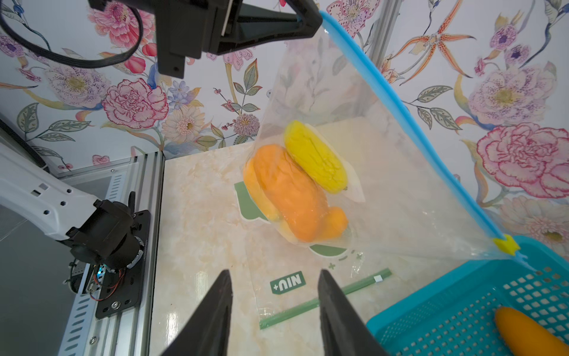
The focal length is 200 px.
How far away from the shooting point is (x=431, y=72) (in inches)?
19.88

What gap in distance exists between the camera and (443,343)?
32.0cm

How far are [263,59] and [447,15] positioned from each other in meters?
0.442

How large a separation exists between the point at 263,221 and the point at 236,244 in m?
0.079

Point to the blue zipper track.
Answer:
(400, 104)

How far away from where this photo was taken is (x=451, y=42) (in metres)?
0.453

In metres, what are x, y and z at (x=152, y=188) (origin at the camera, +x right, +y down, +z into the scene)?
(-0.340, 0.045, 0.539)

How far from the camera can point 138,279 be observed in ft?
1.260

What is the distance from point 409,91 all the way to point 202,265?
68.4 cm

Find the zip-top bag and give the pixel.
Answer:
[384,147]

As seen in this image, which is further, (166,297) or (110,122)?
(110,122)

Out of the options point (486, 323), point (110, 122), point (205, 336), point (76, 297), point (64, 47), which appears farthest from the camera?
point (110, 122)

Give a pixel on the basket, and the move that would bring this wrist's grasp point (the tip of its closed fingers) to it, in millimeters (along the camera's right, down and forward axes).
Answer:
(461, 307), offset (321, 173, 253)

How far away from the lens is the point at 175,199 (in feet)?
1.697

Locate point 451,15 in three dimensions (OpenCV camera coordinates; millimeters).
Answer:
(388, -321, 441)

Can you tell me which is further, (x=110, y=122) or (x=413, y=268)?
(x=110, y=122)

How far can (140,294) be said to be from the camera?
0.372 m

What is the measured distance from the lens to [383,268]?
1.316 ft

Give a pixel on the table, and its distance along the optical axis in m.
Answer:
[200,215], 0.484 m

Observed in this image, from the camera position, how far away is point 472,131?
0.450m

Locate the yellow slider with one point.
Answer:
(506, 245)

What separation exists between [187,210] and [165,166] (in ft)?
0.590
